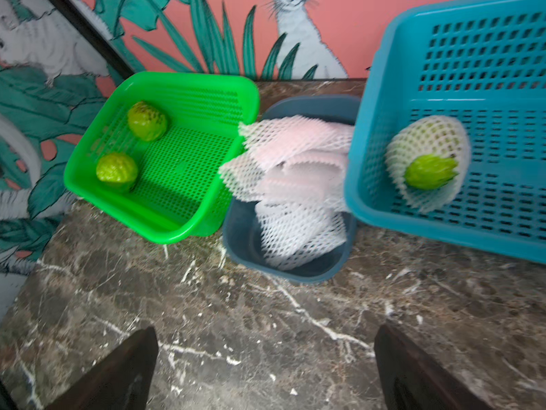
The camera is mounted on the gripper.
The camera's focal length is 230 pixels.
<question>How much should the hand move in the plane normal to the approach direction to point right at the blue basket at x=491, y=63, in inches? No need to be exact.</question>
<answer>Go 11 inches to the right and 4 inches up.</answer>
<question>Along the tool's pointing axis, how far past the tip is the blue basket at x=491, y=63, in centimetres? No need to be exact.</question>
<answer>The blue basket at x=491, y=63: 26 centimetres.</answer>
